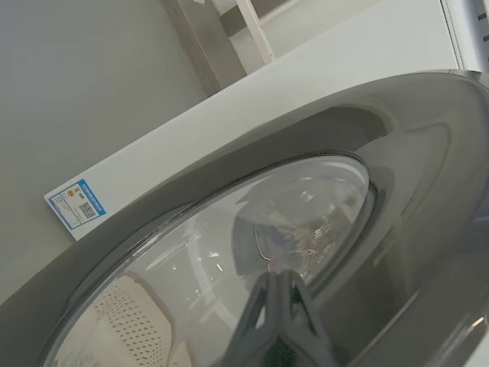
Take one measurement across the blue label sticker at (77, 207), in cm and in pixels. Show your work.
Physical size ~ 6.5 cm
Opposite edges: (66, 188), (86, 221)
Apparent size = sqrt((86 - 66)**2 + (221 - 188)**2) = 39 px
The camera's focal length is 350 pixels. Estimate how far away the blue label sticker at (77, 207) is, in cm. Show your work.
Distance from the camera = focal length * physical size / apparent size = 350 * 6.5 / 39 = 58.3 cm
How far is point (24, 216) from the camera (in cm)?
57.8
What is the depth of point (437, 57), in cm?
34.3
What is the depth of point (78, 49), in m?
0.756
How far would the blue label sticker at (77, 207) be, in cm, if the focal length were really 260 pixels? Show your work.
Distance from the camera = focal length * physical size / apparent size = 260 * 6.5 / 39 = 43.3 cm
